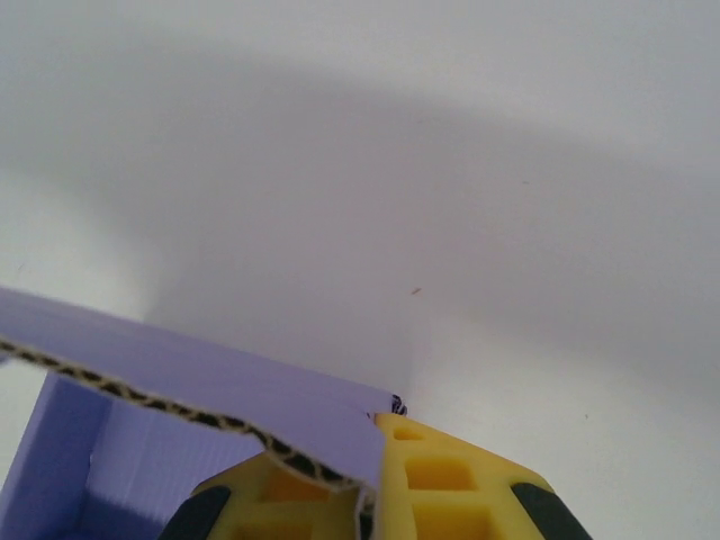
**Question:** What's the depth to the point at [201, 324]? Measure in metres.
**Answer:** The camera is 0.231 m from the point at [201, 324].

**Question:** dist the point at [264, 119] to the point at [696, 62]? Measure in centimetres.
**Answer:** Close to 24.9 cm.

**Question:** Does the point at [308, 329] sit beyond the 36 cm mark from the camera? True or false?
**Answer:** False.

